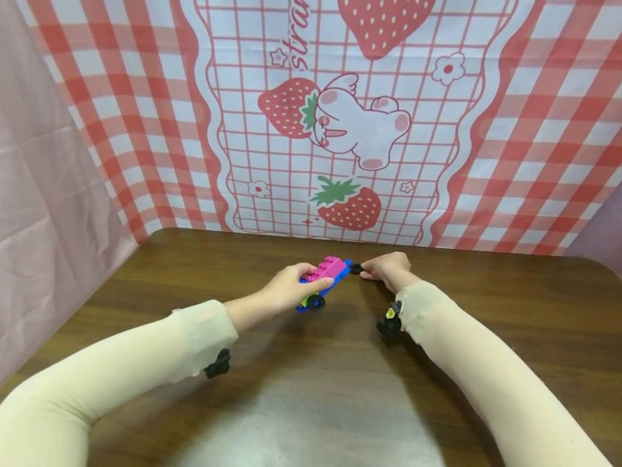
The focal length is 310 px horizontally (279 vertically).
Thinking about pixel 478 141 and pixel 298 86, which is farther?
pixel 478 141

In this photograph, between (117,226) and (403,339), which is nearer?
(403,339)

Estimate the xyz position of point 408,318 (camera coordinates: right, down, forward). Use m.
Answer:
(0.136, 0.132, 0.450)

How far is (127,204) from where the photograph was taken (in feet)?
2.167

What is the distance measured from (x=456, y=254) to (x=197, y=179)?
593mm

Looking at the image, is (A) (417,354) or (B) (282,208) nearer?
(A) (417,354)

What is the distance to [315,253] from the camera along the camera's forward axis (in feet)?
2.395

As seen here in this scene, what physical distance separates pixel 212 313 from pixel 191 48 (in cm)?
43.4

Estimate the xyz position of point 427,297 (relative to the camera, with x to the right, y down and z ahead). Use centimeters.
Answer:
(16.3, 9.9, 45.0)

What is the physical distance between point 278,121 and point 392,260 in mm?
331

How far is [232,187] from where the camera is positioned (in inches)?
25.81

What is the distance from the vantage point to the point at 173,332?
0.332m

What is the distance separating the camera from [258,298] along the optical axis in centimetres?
39.8

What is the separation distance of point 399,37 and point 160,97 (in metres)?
0.397

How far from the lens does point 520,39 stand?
17.37 inches

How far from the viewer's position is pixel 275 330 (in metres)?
0.529

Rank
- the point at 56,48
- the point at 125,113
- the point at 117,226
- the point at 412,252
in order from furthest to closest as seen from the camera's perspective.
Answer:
the point at 412,252, the point at 117,226, the point at 125,113, the point at 56,48

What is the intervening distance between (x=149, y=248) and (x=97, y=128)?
0.986 ft

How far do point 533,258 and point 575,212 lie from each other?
0.124m

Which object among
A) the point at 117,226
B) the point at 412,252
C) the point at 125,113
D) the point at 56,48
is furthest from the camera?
the point at 412,252

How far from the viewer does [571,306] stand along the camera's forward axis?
22.18 inches

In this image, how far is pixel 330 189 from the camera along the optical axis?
623mm

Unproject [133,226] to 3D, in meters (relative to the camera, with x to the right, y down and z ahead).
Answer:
(-0.405, -0.017, 0.698)
